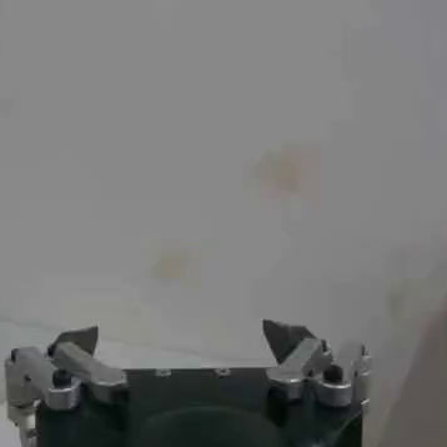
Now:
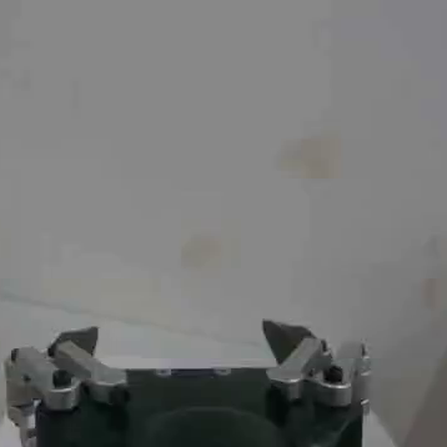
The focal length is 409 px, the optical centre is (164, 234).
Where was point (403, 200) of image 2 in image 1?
[368, 214]
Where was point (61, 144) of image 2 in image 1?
[29, 159]
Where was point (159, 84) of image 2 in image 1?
[127, 100]
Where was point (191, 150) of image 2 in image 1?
[160, 165]
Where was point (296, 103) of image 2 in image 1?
[262, 119]
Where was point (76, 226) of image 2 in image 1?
[45, 242]
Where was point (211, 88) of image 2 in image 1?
[179, 104]
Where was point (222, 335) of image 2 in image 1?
[194, 349]
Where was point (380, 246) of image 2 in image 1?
[346, 259]
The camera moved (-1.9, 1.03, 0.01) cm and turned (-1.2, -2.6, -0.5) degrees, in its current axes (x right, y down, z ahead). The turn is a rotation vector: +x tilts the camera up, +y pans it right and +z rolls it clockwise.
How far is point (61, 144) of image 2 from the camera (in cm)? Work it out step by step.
In image 1: (29, 159)
Lens distortion: small
Corrected for the turn = (29, 159) rotated by (1.2, 2.6, 0.5) degrees = (49, 150)
Parallax in x = 49 - 61 = -12 px
Pixels from centre = 49 - 164 = -115 px
Depth = (focal length * move right - pixels from centre * move ahead) / parallax = (409 * (-1.9) - (-115) * 0.01) / (-12) = (-777.1 - (-1.15)) / (-12) = -775.95 / (-12) = 64.7 cm
